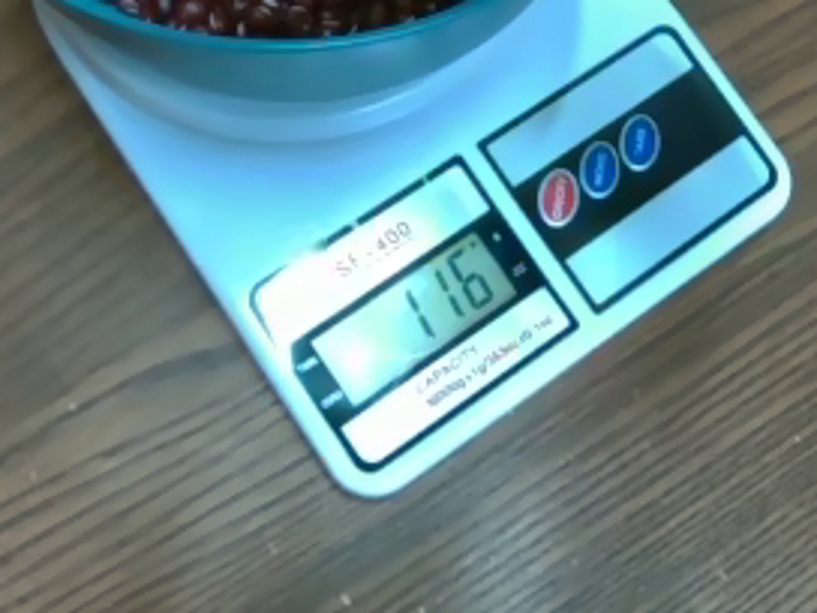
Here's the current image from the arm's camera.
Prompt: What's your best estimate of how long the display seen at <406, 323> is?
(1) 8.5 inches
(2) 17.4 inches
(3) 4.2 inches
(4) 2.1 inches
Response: 4

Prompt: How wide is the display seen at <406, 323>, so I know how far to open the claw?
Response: 0.9 inches

